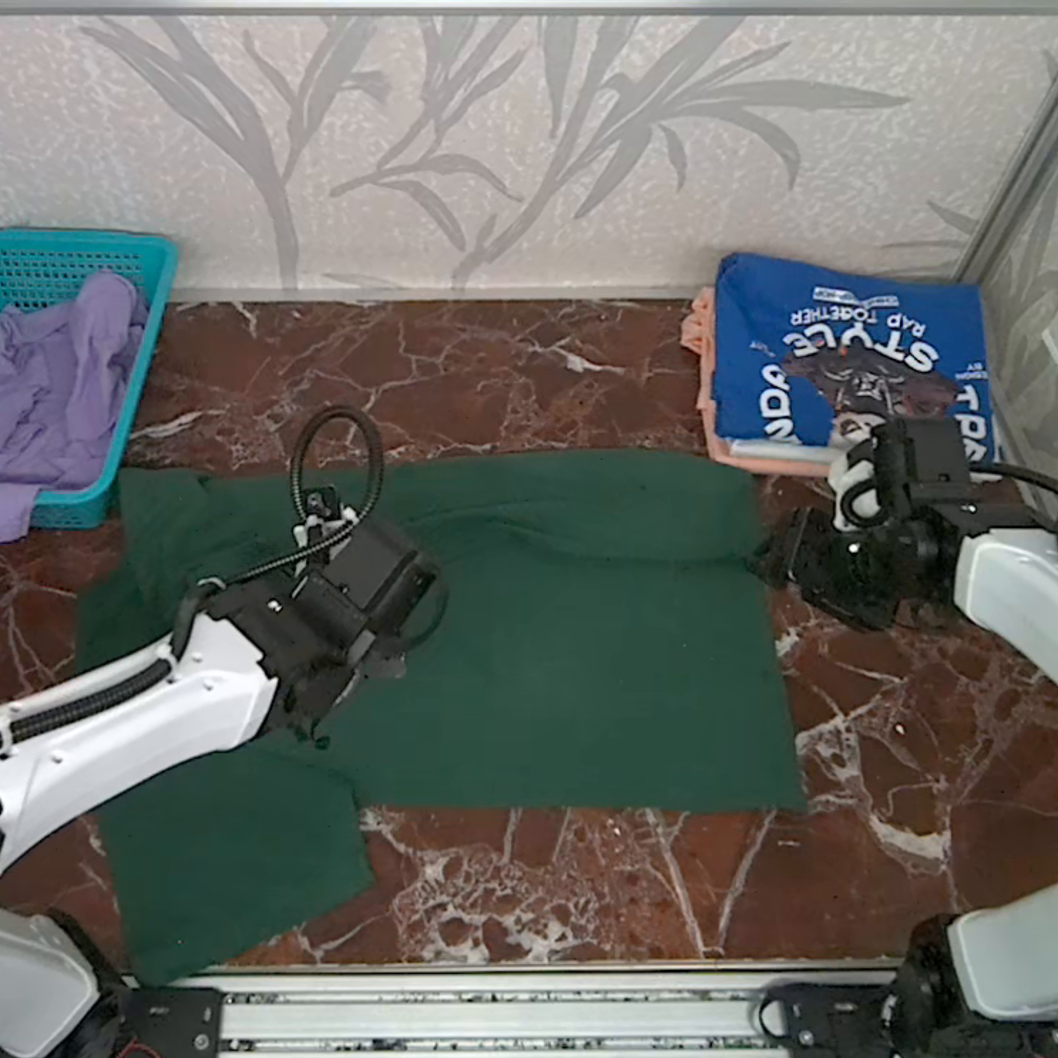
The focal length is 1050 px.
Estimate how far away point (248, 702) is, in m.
0.573
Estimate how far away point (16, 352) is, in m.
1.166
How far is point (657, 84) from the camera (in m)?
1.083
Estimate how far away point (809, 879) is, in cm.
83.1
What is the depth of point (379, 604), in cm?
67.6
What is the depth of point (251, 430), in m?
1.123
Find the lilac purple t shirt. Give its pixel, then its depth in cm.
(37, 399), 112.2 cm
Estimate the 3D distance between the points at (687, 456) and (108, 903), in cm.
67.6
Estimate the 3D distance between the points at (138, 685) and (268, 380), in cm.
66.2
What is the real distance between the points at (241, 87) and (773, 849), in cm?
85.4
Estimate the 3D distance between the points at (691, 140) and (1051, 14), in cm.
34.9
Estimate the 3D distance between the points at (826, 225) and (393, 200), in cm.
50.6
